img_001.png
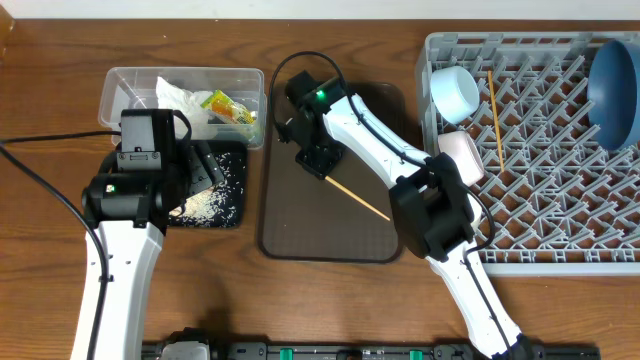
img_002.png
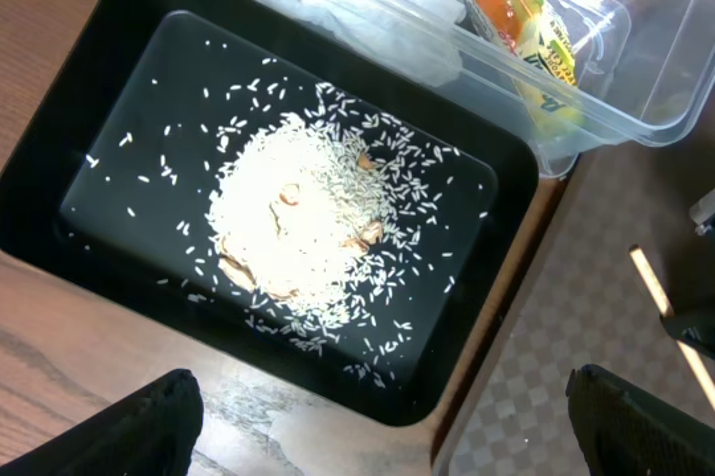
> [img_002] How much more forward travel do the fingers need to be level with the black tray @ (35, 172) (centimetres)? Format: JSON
{"answer_cm": 16.3}
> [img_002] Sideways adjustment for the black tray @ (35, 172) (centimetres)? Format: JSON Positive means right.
{"right_cm": -19.7}
